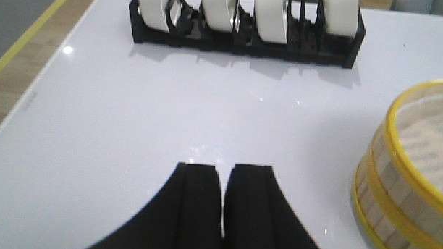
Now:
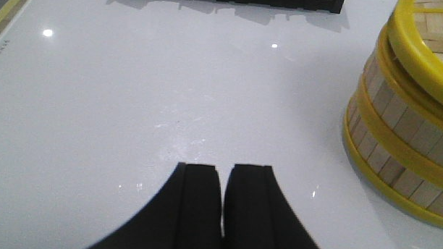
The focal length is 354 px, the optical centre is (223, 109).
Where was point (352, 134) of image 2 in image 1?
[361, 201]
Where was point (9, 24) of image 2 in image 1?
[39, 76]
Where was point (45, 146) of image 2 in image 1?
[70, 203]
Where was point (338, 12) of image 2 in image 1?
[350, 68]
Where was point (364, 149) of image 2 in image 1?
[372, 218]
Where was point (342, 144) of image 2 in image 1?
[351, 208]
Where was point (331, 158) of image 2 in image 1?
[339, 224]
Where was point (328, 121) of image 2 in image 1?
[337, 183]
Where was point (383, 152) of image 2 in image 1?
[389, 224]
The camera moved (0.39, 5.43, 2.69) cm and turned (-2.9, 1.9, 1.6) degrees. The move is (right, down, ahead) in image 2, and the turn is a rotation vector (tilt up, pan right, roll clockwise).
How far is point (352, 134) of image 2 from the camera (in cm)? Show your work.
Same point in image 1: (361, 201)
Lens distortion: small
Without the rotation = (361, 201) rotated by (2.9, -1.9, -1.6) degrees = (348, 177)
Disparity in y = 177 - 134 = 43 px
Pixels from centre = 177 - 109 = 68 px
Depth = (focal length * move down - pixels from centre * move ahead) / disparity = (354 * 5.43 - 68 * 2.69) / 43 = (1922.22 - 182.92) / 43 = 1739.3 / 43 = 40.4 cm
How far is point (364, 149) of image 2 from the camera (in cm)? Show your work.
Same point in image 1: (372, 218)
Lens distortion: small
Without the rotation = (372, 218) rotated by (2.9, -1.9, -1.6) degrees = (359, 193)
Disparity in y = 193 - 149 = 44 px
Pixels from centre = 193 - 109 = 84 px
Depth = (focal length * move down - pixels from centre * move ahead) / disparity = (354 * 5.43 - 84 * 2.69) / 44 = (1922.22 - 225.96) / 44 = 1696.26 / 44 = 38.6 cm
